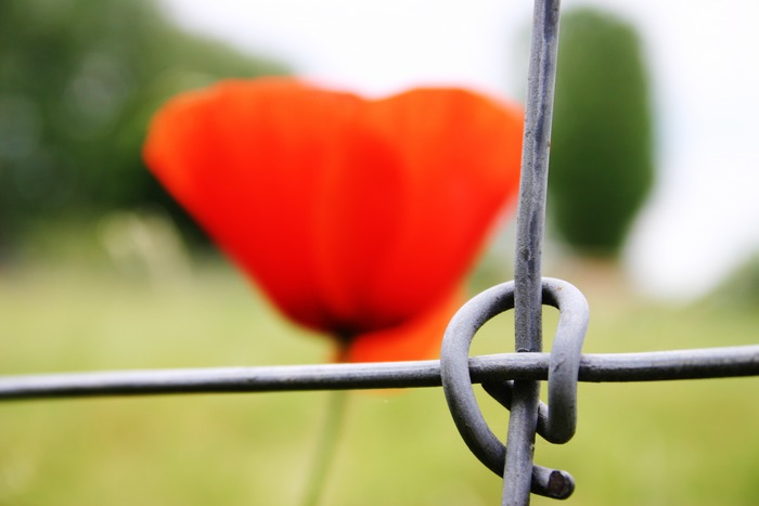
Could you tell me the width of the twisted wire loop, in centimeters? 1.7
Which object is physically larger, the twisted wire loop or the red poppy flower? red poppy flower
